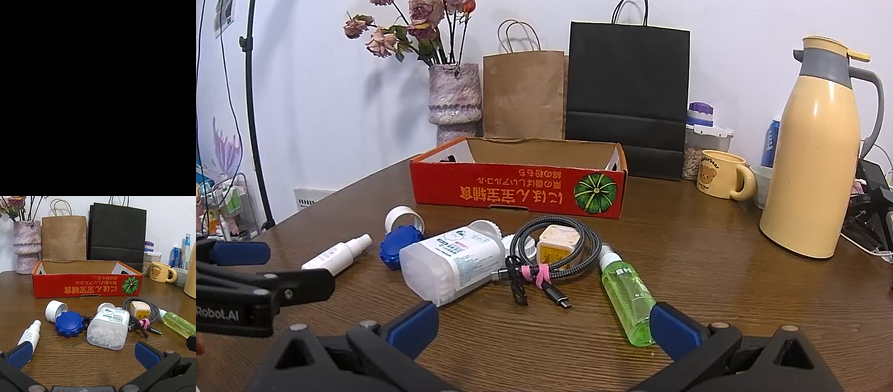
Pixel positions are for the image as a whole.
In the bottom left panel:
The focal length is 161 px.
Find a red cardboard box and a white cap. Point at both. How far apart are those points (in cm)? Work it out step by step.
Red cardboard box: pixel (87, 288), depth: about 45.9 cm
White cap: pixel (55, 310), depth: about 31.1 cm
Offset across the image: about 8.6 cm
Depth offset = 45.9 - 31.1 = 14.8 cm
Distance = sqrt(offset across the image^2 + depth offset^2) = sqrt(8.6^2 + 14.8^2) = 17.1 cm
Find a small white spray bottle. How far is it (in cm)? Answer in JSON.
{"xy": [30, 333], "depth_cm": 25.1}
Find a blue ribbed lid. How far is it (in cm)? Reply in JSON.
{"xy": [69, 324], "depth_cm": 29.0}
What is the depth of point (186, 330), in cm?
28.5
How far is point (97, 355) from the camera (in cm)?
25.2
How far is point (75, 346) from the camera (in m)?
0.27
